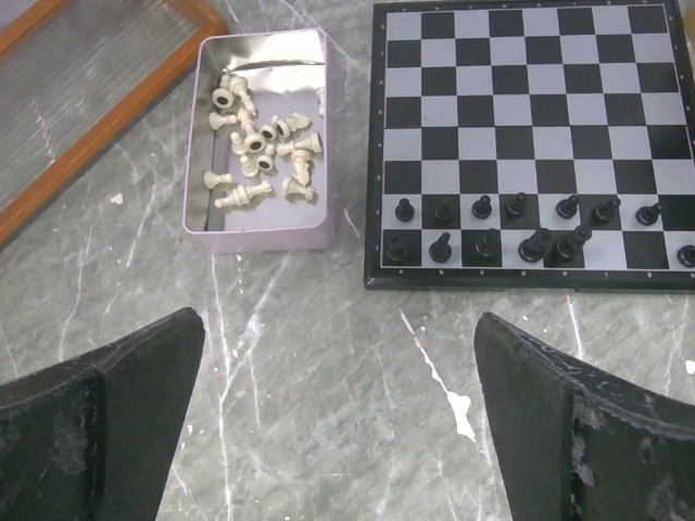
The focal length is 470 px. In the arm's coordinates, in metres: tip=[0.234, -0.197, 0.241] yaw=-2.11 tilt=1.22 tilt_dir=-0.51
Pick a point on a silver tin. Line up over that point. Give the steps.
Silver tin: pixel (261, 234)
Where the gripper would land: (369, 381)
Offset right in the image ≈ -0.083 m
Offset up in the image ≈ 0.106 m
Image right, in the arm's axes = (cos(yaw), sin(yaw)) = (cos(-2.11), sin(-2.11)) = (-0.513, -0.858)
Image up, in the arm's axes = (-sin(yaw), cos(yaw)) = (0.858, -0.513)
Move = offset right × image right + offset up × image up = -0.083 × (-0.513, -0.858) + 0.106 × (0.858, -0.513) = (0.134, 0.017) m
Goal = tip + move = (0.234, -0.197) + (0.134, 0.017) = (0.368, -0.180) m
Length of the move = √(0.134² + 0.017²) = 0.135 m
Lined up to begin with (within 0.02 m)? 0.135 ≥ 0.02, so no
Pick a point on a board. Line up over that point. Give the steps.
Board: pixel (538, 110)
Where the gripper would land: (369, 381)
Offset right in the image ≈ 0.147 m
Offset up in the image ≈ 0.228 m
Image right, in the arm's axes = (cos(yaw), sin(yaw)) = (cos(-2.11), sin(-2.11)) = (-0.513, -0.858)
Image up, in the arm's axes = (-sin(yaw), cos(yaw)) = (0.858, -0.513)
Move = offset right × image right + offset up × image up = 0.147 × (-0.513, -0.858) + 0.228 × (0.858, -0.513) = (0.120, -0.243) m
Goal = tip + move = (0.234, -0.197) + (0.120, -0.243) = (0.354, -0.440) m
Length of the move = √(0.120² + (-0.243)²) = 0.271 m
Lined up to begin with (within 0.02 m)? 0.271 ≥ 0.02, so no
